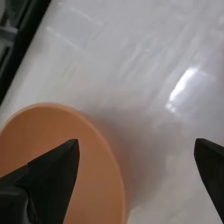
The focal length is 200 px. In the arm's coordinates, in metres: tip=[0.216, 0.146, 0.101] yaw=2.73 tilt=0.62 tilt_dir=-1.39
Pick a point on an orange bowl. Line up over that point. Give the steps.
Orange bowl: pixel (93, 171)
Going straight down, the gripper lands at: (167, 146)
Error right in the image ≈ -0.088 m
Error up in the image ≈ -0.029 m
Image right, in the arm's axes = (cos(yaw), sin(yaw)) = (cos(2.73), sin(2.73)) = (-0.916, 0.400)
Image up, in the arm's axes = (-sin(yaw), cos(yaw)) = (-0.400, -0.916)
Move = error right × image right + error up × image up = -0.088 × (-0.916, 0.400) + (-0.029) × (-0.400, -0.916) = (0.092, -0.009) m
New position = tip + move = (0.216, 0.146) + (0.092, -0.009) = (0.308, 0.137) m
Length of the move = √(0.092² + (-0.009)²) = 0.092 m
Lined up before the move (within 0.02 m)? 0.092 ≥ 0.02, so no
